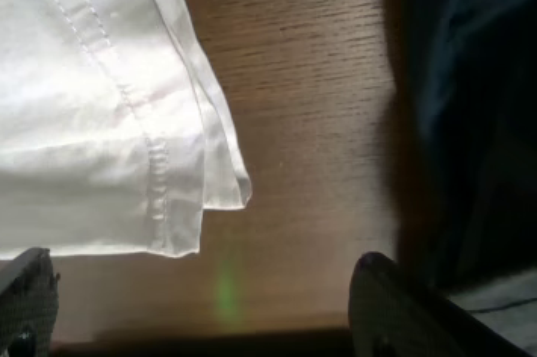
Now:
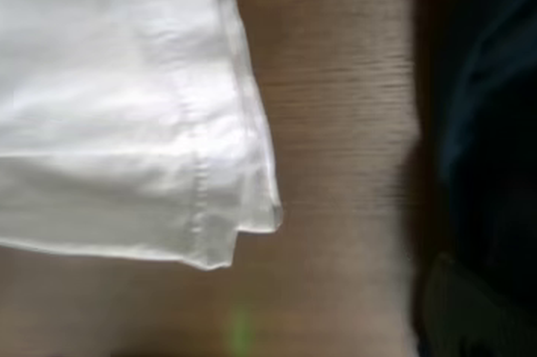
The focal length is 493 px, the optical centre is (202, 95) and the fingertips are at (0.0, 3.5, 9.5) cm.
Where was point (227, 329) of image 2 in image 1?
[214, 297]
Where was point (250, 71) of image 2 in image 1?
[194, 38]
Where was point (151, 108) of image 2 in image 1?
[84, 93]
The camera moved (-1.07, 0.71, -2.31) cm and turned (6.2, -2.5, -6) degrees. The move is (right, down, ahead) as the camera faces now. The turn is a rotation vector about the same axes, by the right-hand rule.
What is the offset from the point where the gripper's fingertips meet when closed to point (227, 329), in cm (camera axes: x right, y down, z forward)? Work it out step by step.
Match in image 1: (214, 297)
Lens distortion: small
With the camera's turn undone = (214, 297) rotated by (-6.2, 2.5, 6) degrees = (212, 364)
Parallax in y = 364 - 329 = 35 px
Pixels from centre = 364 - 95 = 269 px
Depth = (focal length * move down - pixels from centre * move ahead) / parallax = (493 * 0.71 - 269 * (-2.31)) / 35 = (350.03 - (-621.39)) / 35 = 971.42 / 35 = 27.8 cm
Right of the camera ~ 1.4 cm
Down from the camera ~ 13.3 cm
Offset = (right, down, depth) - fingertips = (1.4, 13.3, 27.8) - (0.0, 3.5, 9.5) = (1.4, 9.8, 18.3) cm
Between the fingers? no
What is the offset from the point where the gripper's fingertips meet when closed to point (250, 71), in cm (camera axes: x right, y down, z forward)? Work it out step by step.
Match in image 1: (194, 38)
Lens distortion: small
With the camera's turn undone = (194, 38) rotated by (-6.2, 2.5, 6) degrees = (219, 92)
Parallax in x = 219 - 250 = -31 px
Pixels from centre = 219 - 202 = 17 px
Depth = (focal length * move right - pixels from centre * move ahead) / parallax = (493 * (-1.07) - 17 * (-2.31)) / (-31) = (-527.51 - (-39.27)) / (-31) = -488.24 / (-31) = 15.7 cm
Right of the camera = (x - centre x) * depth / focal length = (250 - 202) * 15.7 / 493 = 1.5 cm
Down from the camera = (y - centre y) * depth / focal length = (71 - 95) * 15.7 / 493 = -0.8 cm
Offset = (right, down, depth) - fingertips = (1.5, -0.8, 15.7) - (0.0, 3.5, 9.5) = (1.5, -4.3, 6.2) cm
Between the fingers? no
